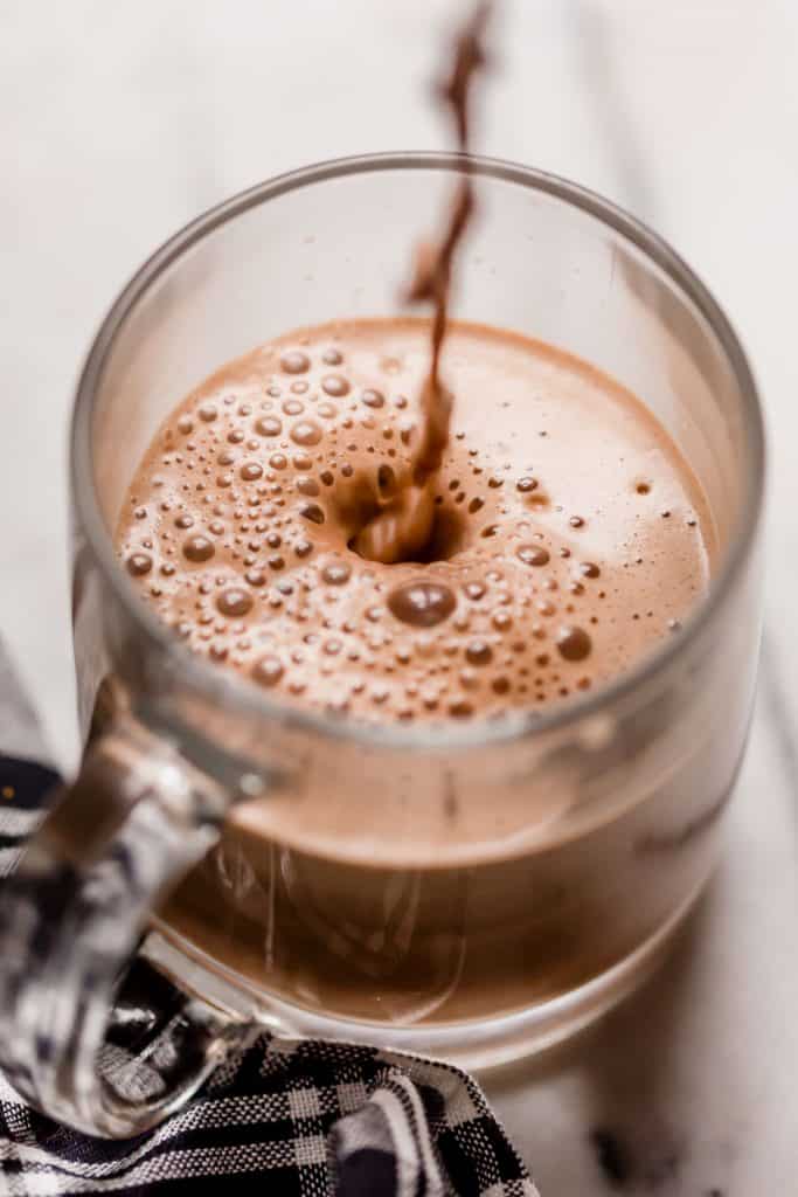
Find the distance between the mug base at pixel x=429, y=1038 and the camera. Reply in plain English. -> 41 cm or so.
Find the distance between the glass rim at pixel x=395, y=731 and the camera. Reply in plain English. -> 36 cm or so.
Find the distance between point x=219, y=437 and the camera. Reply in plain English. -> 43 cm or so.
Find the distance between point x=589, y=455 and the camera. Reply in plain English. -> 43 cm or so.
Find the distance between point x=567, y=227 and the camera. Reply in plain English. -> 42 cm or so.
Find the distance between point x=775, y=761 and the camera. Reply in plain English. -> 46 cm or so.
